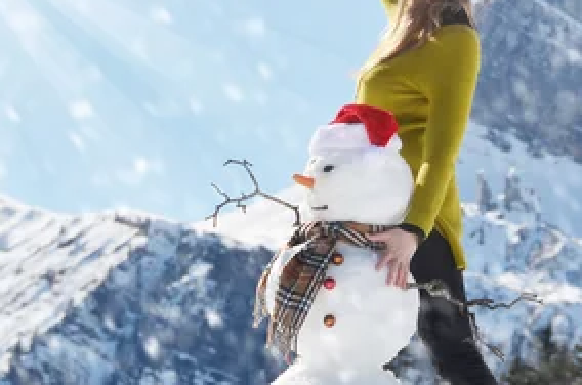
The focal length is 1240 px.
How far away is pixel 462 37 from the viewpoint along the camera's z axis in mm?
4179

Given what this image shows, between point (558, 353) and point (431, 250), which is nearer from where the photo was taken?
point (431, 250)

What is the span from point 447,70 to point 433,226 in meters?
0.51

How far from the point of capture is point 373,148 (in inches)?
151

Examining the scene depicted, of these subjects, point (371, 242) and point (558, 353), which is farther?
point (558, 353)

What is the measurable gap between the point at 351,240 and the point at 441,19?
0.98 meters

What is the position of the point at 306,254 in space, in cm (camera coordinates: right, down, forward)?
(5, 19, 376)

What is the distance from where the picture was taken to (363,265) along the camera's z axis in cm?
372

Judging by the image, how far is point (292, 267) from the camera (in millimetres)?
3753

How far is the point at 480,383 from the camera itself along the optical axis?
3.94 metres

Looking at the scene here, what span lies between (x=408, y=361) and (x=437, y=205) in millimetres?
13758

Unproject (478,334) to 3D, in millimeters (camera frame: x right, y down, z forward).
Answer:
(612, 464, 4082)

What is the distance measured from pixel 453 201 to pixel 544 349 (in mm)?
33822

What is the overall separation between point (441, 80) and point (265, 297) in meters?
0.91

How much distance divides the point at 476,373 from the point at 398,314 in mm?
396

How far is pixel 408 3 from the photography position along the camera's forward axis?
441 centimetres

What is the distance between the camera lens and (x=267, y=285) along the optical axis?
3.93 metres

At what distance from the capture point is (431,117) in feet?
13.2

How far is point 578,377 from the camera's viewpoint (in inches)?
1245

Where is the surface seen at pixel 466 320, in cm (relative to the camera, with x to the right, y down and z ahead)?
(56, 41, 401)
